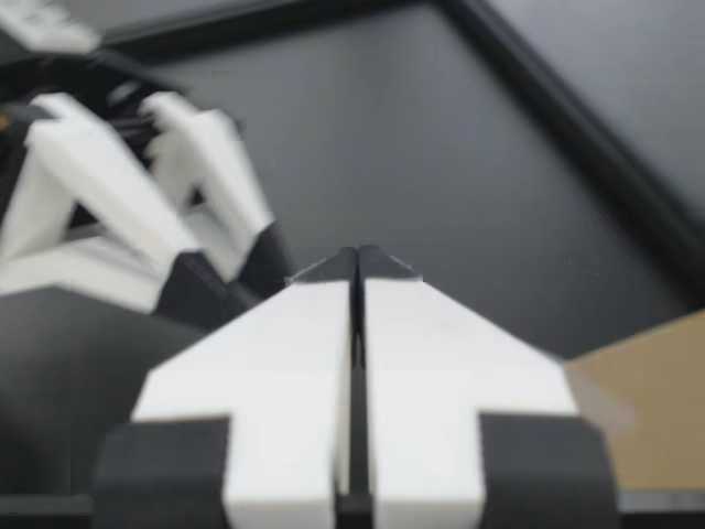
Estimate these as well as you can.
Prompt: The surface at (506, 192) from the surface at (296, 127), distance? Measure in m. A rough figure will do.
Response: 0.15 meters

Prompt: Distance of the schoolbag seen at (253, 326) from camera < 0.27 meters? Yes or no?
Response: I don't see any schoolbag in this image.

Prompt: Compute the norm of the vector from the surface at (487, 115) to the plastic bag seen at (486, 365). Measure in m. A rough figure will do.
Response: I don't see any plastic bag in this image.

Prompt: In this image, is the dark frame rail seen at (574, 121) over 0.65 meters away from the camera? Yes or no?
Response: No

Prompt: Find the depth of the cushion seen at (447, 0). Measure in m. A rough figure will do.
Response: No cushion in view, so I can't say.

